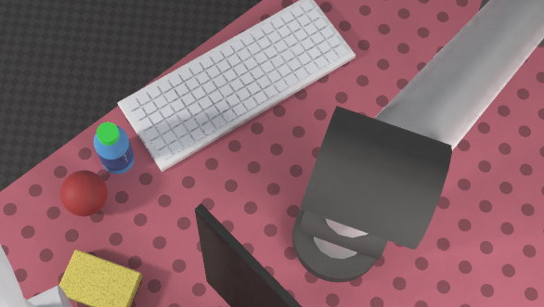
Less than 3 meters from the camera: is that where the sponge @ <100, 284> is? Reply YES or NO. YES.
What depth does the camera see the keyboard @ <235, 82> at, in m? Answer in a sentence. The range from the camera to the keyboard @ <235, 82> is 1.23 meters.
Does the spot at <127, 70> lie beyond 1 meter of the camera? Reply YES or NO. YES.
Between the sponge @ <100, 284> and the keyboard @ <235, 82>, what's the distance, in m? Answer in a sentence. Between the sponge @ <100, 284> and the keyboard @ <235, 82>, the distance is 0.37 meters.
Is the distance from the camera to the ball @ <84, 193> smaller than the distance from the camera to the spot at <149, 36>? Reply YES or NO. YES.
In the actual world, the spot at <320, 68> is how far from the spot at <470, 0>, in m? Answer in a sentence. A string stretched from the spot at <320, 68> to the spot at <470, 0> would measure 0.29 meters.
